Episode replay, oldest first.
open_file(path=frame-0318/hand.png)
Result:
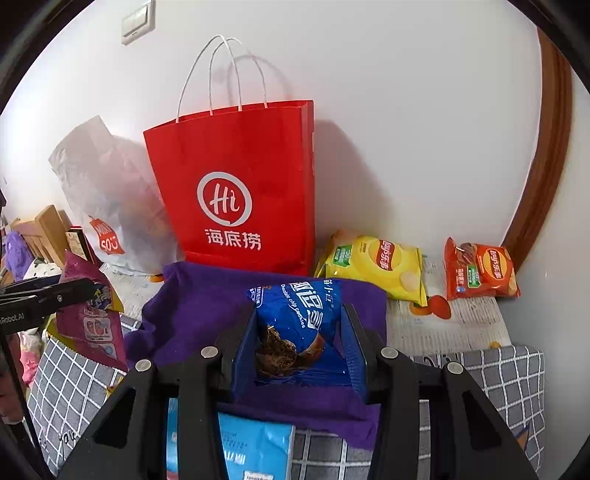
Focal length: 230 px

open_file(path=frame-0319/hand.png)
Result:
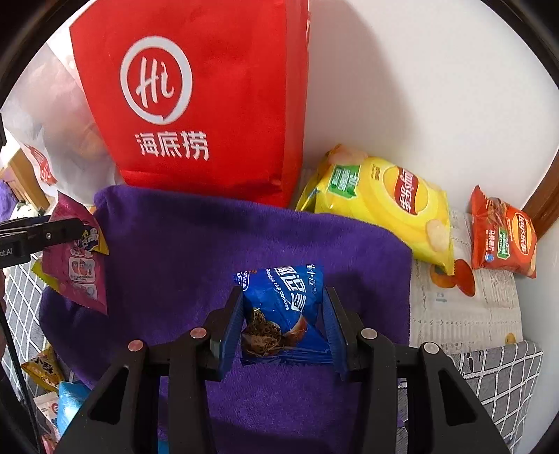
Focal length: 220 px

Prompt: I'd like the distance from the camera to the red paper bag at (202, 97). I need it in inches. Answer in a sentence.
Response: I'd estimate 4.9 inches.

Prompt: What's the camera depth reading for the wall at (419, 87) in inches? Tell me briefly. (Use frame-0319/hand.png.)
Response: Approximately 6.4 inches.

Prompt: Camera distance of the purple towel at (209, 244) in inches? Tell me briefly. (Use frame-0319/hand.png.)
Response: 7.9 inches or so.

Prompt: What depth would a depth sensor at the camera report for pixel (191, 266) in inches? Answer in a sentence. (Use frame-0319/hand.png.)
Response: It's roughly 7.4 inches from the lens.

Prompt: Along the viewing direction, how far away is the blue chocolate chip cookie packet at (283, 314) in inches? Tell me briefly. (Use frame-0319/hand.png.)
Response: Approximately 4.0 inches.

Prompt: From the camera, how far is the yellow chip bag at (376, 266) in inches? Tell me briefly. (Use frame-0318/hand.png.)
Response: 13.7 inches from the camera.

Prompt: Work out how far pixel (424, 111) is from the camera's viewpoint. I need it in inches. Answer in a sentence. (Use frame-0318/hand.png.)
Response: The camera is 10.4 inches from pixel (424, 111).

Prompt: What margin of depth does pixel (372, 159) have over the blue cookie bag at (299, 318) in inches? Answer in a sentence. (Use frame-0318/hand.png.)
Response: Pixel (372, 159) is 9.1 inches farther back.

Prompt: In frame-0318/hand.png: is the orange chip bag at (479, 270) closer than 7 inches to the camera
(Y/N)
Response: N.

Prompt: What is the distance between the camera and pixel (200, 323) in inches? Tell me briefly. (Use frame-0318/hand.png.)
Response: 12.2 inches, roughly.

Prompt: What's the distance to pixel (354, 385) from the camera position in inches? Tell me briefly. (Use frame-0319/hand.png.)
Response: 4.9 inches or so.

